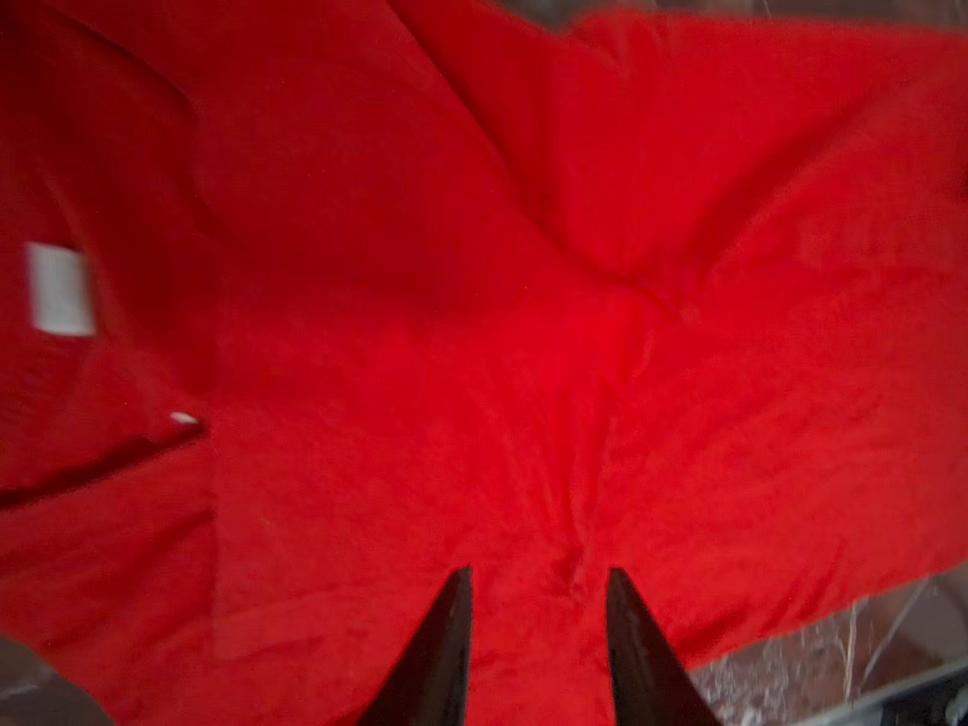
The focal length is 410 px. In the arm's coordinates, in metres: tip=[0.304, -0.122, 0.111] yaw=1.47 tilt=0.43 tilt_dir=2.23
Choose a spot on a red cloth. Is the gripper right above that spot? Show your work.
Red cloth: at (526, 315)
Spot straight below the gripper: (465, 439)
Gap right in the picture: about 0.029 m
Gap up in the picture: about 0.053 m
Picture right, in the arm's axes = (cos(yaw), sin(yaw)) = (cos(1.47), sin(1.47)) = (0.101, 0.995)
Picture up, in the arm's axes = (-sin(yaw), cos(yaw)) = (-0.995, 0.101)
Move = gap right * picture right + gap up * picture up = 0.029 * (0.101, 0.995) + 0.053 * (-0.995, 0.101) = (-0.050, 0.034) m
Goal = tip + move = (0.304, -0.122) + (-0.050, 0.034) = (0.254, -0.088) m
Distance to move = sqrt((-0.050)^2 + 0.034^2) = 0.060 m
Lined up (within 0.02 m)? 0.060 >= 0.02, so no
